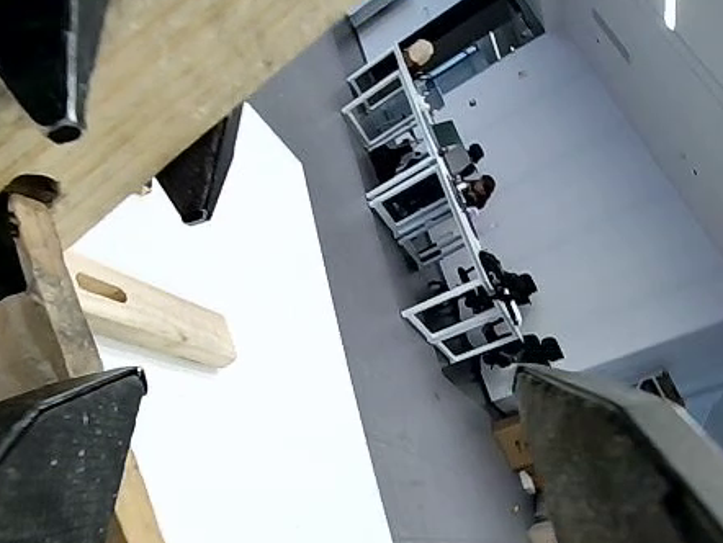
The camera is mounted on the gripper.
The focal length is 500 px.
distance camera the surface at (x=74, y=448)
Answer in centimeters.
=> I'd estimate 6.9 centimeters.
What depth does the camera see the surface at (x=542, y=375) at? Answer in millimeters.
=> I'd say 89 millimeters.
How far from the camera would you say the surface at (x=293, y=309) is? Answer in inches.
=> 17.7 inches or so.
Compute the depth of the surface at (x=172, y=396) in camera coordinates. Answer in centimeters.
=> 27.1 centimeters or so.
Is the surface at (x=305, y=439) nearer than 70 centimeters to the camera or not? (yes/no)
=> yes
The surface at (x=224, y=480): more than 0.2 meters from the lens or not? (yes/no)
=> yes
